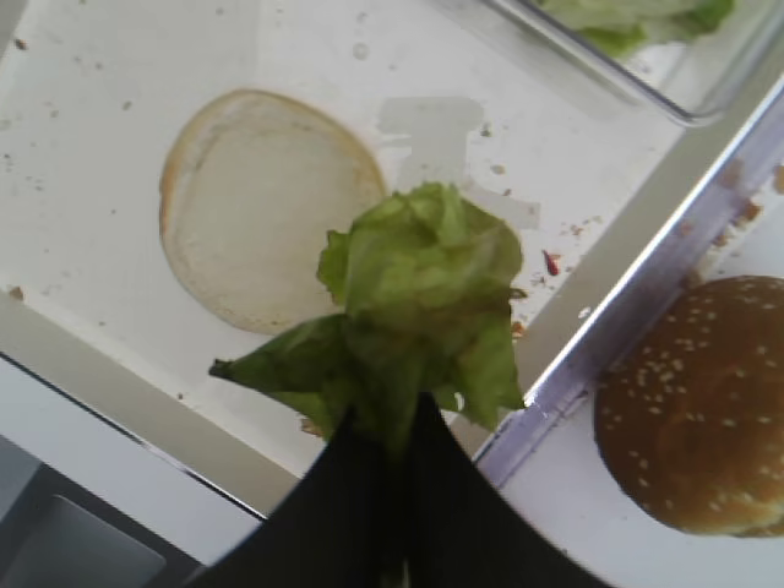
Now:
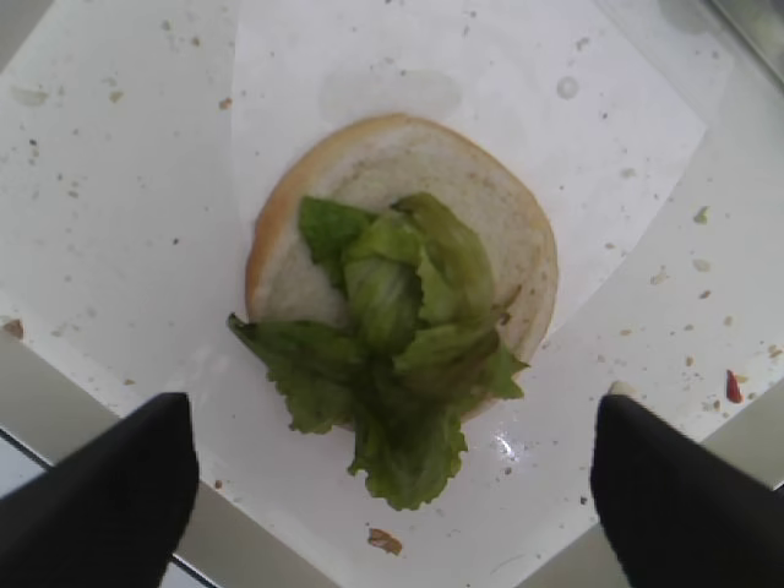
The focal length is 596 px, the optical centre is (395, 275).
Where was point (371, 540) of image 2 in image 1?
[303, 428]
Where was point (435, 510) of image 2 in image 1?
hidden
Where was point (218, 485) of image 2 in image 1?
[180, 397]
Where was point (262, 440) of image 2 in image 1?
[203, 356]
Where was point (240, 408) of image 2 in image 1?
[182, 333]
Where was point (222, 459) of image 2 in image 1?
[177, 376]
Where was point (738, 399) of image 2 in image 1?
[556, 272]
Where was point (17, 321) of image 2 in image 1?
[18, 288]
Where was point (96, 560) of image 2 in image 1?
on the gripper
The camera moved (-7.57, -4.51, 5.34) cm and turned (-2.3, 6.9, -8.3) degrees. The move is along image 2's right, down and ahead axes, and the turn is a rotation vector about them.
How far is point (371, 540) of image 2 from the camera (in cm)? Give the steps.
Match in image 1: (303, 428)
Lens distortion: small
Without the rotation = (303, 428) rotated by (2.3, -6.9, 8.3) degrees = (209, 386)
Parallax in x = 209 - 371 = -162 px
Pixels from centre = 209 - 395 = -186 px
Depth = (focal length * move right - pixels from centre * move ahead) / parallax = (596 * (-7.57) - (-186) * 5.34) / (-162) = (-4511.72 - (-993.24)) / (-162) = -3518.48 / (-162) = 21.7 cm
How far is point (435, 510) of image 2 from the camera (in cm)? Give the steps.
Match in image 1: hidden, so can't triangulate
Estimated depth: about 21.0 cm
